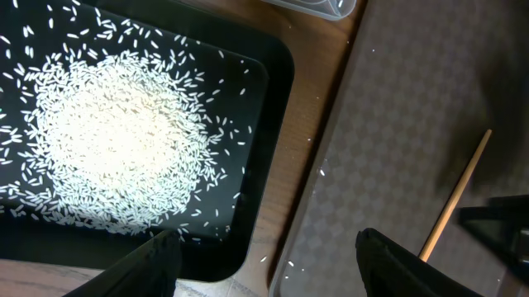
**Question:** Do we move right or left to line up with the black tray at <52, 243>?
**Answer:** That's left.

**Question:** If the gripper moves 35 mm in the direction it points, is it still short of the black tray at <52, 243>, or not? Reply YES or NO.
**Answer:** YES.

